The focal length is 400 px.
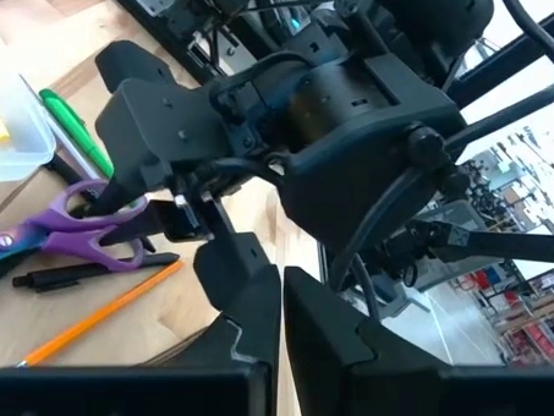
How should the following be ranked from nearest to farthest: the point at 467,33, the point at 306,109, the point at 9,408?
the point at 9,408, the point at 306,109, the point at 467,33

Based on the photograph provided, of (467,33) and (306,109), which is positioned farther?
(467,33)

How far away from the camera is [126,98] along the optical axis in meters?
0.174

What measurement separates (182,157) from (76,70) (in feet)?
0.926

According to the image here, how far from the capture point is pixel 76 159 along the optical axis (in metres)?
0.316

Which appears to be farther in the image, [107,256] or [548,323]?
[548,323]

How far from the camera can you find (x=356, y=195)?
0.166 m

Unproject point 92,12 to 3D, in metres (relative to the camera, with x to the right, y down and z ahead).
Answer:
(-0.227, -0.240, 0.469)

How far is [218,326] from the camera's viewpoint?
0.069 m

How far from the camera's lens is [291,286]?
0.090m

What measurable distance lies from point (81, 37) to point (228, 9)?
0.220 meters

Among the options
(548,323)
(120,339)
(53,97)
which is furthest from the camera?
(548,323)

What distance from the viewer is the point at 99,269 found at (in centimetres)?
27.2

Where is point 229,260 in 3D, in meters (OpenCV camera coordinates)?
(-0.027, 0.029, 0.217)

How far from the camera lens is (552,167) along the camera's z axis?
4435 millimetres

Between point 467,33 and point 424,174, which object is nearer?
point 424,174

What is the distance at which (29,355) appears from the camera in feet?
0.684

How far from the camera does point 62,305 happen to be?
0.242 metres

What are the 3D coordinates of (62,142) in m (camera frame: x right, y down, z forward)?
(-0.177, -0.054, 0.315)

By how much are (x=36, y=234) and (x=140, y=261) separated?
81mm

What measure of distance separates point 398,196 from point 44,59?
351mm

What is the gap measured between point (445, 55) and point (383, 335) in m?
0.186

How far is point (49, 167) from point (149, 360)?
0.537 feet
